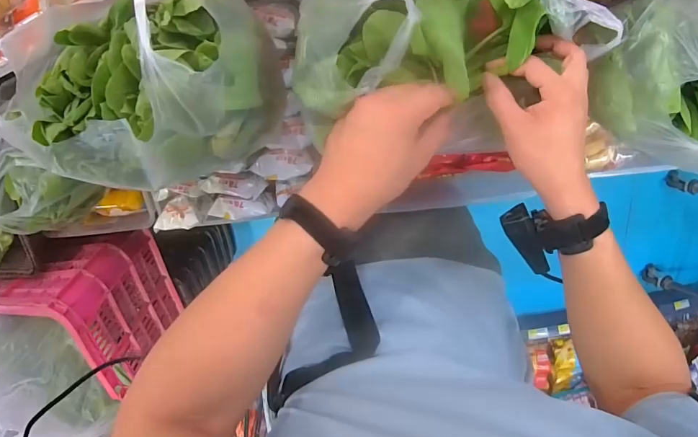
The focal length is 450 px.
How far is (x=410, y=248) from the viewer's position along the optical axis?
0.60 m

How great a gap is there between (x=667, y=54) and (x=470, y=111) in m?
0.20

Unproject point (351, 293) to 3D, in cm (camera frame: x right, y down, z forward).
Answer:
(0.1, 8.5, 49.9)

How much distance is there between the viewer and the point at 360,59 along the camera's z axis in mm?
394

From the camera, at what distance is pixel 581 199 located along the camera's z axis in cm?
35.3

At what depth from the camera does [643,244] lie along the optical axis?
1.60 meters

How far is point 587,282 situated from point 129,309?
0.74 m

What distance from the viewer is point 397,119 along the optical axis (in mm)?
355

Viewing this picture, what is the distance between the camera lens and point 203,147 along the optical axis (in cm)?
40.9

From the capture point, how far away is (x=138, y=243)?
0.81m

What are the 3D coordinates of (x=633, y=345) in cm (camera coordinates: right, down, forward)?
(25.8, 12.6, 34.2)

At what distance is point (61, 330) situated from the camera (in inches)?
27.77

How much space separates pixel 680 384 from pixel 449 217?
386mm

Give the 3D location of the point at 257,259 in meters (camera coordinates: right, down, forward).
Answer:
(-0.075, 0.033, 0.357)

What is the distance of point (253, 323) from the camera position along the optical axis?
1.123 feet

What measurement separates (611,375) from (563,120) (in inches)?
9.84
